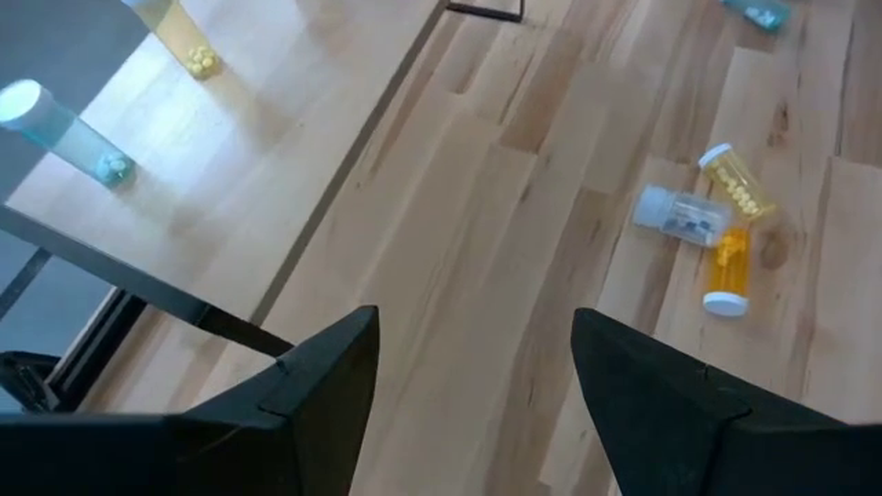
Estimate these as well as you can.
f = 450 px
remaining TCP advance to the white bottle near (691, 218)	9.2 inches.
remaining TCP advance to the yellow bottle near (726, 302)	7.2 inches.
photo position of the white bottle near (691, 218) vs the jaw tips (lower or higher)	Higher.
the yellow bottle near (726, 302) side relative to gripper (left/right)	Right.
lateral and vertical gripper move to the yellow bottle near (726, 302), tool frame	7.3 inches right, 3.3 inches down.
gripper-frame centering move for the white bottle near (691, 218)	7.0 inches right, 1.5 inches down.
